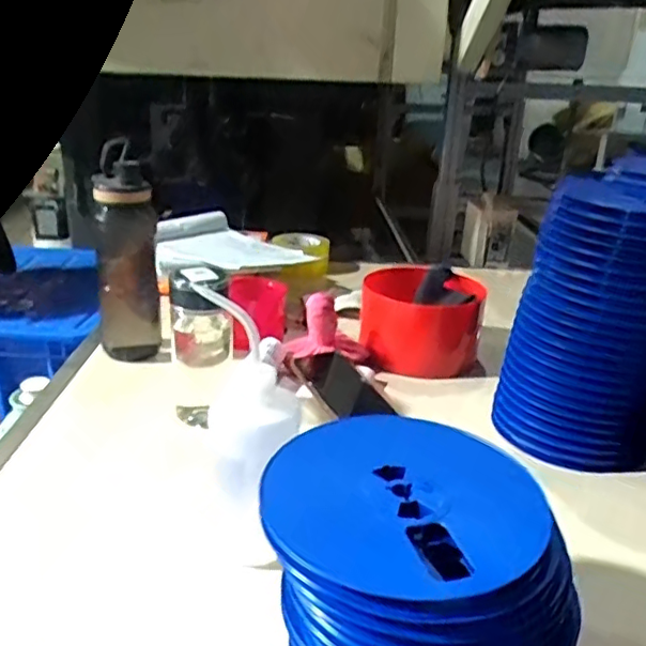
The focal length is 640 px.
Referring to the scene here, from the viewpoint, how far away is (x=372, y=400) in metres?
0.766

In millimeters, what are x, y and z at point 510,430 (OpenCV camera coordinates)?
(256, 147, 879)

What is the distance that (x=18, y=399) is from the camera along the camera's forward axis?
93.2 cm

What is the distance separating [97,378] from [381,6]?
0.875 meters

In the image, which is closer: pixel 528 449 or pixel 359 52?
pixel 528 449

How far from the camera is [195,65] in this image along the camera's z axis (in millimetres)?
1475

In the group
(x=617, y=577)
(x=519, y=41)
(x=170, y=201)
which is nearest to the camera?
(x=617, y=577)

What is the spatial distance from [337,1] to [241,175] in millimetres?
922

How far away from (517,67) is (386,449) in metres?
1.153

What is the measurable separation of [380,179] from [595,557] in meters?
2.471

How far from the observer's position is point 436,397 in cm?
79.7

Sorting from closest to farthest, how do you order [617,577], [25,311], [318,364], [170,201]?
1. [617,577]
2. [318,364]
3. [25,311]
4. [170,201]

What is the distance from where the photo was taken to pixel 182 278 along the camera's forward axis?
0.659 meters

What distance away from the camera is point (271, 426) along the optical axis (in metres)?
0.491

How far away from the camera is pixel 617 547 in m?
0.562

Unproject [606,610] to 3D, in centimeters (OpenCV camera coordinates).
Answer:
(21.8, 22.0, 49.4)

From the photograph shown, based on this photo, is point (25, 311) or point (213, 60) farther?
point (213, 60)

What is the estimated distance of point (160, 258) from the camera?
1030 millimetres

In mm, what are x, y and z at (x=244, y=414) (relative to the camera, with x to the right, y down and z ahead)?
(-60, 70, 492)

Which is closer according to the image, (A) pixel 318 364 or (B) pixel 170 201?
(A) pixel 318 364

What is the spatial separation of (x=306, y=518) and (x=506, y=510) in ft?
0.408

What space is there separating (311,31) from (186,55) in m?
0.363

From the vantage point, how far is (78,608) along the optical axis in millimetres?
614
